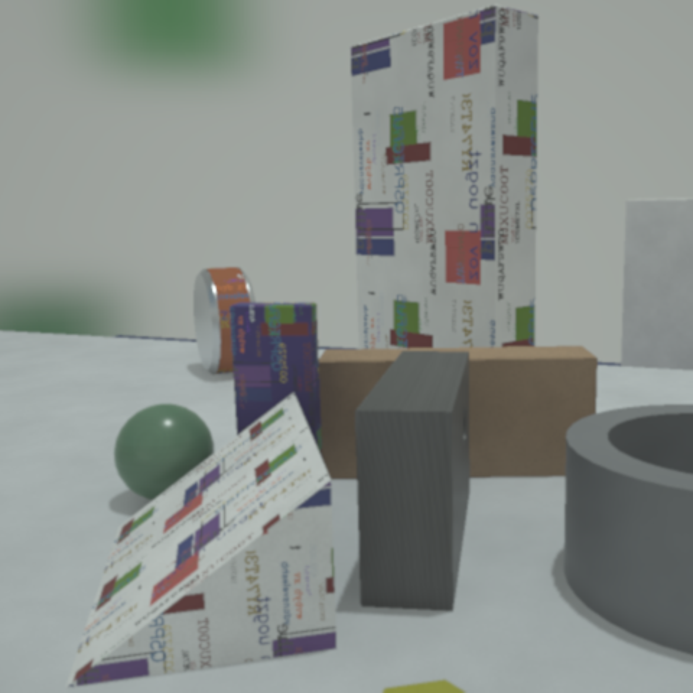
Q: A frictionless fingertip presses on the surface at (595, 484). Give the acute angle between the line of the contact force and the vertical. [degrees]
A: approx. 90°
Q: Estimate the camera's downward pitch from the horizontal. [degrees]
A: approx. 10°
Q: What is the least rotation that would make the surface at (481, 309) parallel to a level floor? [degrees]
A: approx. 90°
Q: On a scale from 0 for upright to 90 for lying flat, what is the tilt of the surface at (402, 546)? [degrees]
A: approx. 0°
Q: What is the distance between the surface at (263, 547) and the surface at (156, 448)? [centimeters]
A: approx. 12.7cm
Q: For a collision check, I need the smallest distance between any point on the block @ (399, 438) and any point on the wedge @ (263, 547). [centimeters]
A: approx. 1.1cm
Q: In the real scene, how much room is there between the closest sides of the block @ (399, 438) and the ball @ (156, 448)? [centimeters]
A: approx. 8.3cm
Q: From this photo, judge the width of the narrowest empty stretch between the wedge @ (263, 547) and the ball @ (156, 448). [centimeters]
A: approx. 0.8cm
